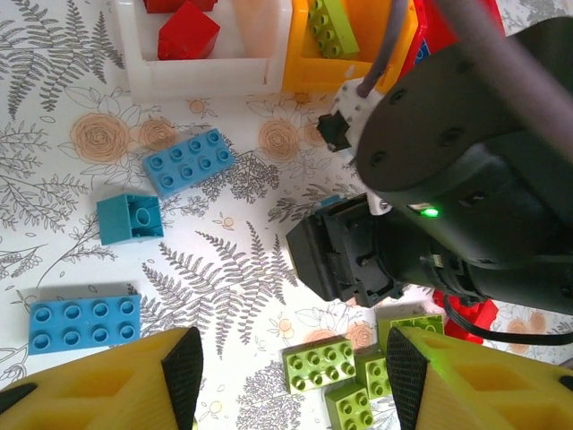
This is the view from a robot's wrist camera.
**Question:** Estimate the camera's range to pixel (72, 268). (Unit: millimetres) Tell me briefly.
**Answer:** 243mm from the camera.

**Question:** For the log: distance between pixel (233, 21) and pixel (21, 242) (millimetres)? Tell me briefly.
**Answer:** I'd say 253mm.

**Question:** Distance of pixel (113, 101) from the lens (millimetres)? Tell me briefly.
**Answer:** It's about 272mm away.

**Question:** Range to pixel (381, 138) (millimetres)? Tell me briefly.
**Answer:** Roughly 124mm from the viewpoint.

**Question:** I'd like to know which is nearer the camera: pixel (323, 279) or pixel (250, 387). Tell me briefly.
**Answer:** pixel (323, 279)

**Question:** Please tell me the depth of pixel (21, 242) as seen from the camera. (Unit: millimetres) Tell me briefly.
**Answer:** Looks like 234mm.

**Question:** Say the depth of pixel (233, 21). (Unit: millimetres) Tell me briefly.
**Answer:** Around 324mm.

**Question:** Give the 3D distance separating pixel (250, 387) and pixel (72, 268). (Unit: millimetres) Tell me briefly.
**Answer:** The distance is about 161mm.

